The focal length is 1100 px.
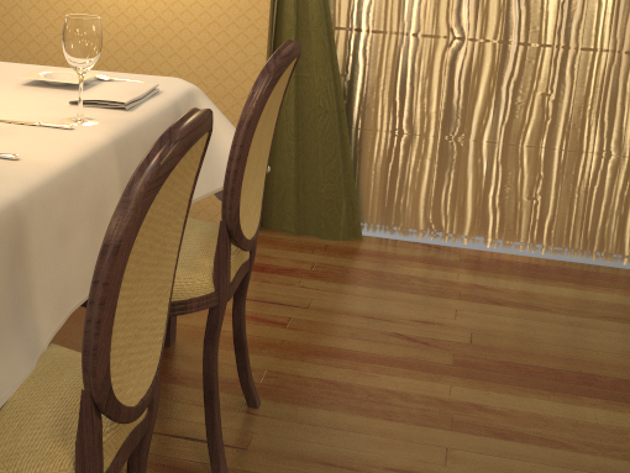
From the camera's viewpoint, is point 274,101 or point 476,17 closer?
point 274,101

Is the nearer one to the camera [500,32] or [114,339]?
[114,339]

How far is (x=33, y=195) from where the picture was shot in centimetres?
184

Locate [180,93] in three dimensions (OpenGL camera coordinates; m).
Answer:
(-0.34, 0.36, -2.75)

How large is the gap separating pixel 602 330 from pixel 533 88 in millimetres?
978

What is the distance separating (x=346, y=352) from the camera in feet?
10.4

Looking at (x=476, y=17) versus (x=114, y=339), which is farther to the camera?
(x=476, y=17)

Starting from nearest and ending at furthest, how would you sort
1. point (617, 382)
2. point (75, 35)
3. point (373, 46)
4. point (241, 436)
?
point (75, 35)
point (241, 436)
point (617, 382)
point (373, 46)

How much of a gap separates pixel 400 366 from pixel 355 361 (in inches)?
5.0

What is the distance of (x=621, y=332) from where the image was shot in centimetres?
353

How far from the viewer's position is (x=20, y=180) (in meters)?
1.85

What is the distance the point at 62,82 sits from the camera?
2.63 meters

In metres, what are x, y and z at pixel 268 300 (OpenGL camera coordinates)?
(-0.15, -0.20, -3.50)

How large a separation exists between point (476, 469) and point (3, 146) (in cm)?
132

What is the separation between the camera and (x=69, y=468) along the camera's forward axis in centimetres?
155

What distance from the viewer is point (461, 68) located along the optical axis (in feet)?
13.3

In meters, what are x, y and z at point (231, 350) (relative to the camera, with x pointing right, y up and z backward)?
(-0.24, -0.32, -3.11)

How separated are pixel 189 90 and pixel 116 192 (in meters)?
0.65

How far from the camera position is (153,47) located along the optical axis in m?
4.02

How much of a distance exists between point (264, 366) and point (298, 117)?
4.25 feet

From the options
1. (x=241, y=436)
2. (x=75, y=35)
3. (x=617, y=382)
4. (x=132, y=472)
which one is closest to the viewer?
(x=132, y=472)

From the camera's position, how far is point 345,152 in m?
4.11

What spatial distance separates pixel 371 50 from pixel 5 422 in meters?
2.76
